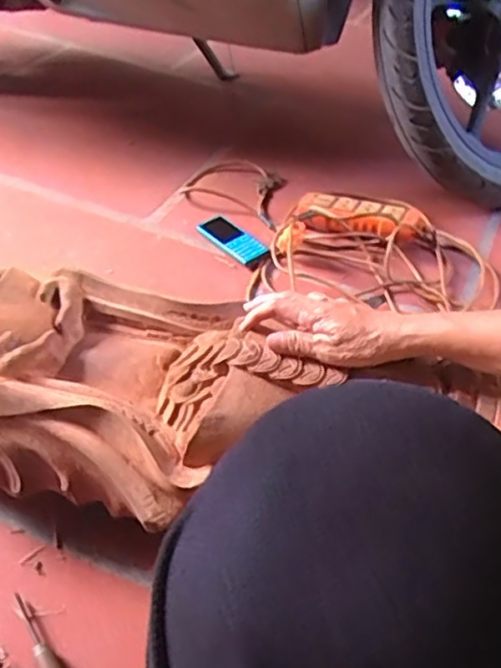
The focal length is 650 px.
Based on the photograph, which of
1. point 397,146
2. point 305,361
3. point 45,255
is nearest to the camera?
point 305,361

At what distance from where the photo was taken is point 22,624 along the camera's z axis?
0.61 meters

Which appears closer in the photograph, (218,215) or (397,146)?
(218,215)

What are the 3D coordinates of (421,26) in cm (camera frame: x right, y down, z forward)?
(25.1, -44.6, 96.5)

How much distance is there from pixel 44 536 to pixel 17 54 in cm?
120.7

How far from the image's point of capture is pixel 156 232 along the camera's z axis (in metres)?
1.08

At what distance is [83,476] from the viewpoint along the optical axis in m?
0.61

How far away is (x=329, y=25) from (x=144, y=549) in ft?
2.88

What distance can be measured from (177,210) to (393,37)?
1.410ft

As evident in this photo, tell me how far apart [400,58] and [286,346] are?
0.60 meters

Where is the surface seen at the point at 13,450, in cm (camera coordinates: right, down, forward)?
(-21.7, 10.9, 60.9)

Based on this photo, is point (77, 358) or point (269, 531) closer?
point (269, 531)

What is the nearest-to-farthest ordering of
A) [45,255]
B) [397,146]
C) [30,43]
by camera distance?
1. [45,255]
2. [30,43]
3. [397,146]

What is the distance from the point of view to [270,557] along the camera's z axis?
131 millimetres

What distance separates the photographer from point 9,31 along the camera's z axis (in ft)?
4.82

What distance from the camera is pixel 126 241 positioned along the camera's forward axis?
1051 mm

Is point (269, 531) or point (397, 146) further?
point (397, 146)

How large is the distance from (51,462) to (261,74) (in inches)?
49.39

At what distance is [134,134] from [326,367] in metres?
0.95

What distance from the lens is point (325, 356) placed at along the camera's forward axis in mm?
562

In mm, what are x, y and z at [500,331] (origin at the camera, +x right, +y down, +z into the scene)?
(194, -1, 489)

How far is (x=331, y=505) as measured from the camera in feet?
0.44

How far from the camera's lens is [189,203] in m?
1.13
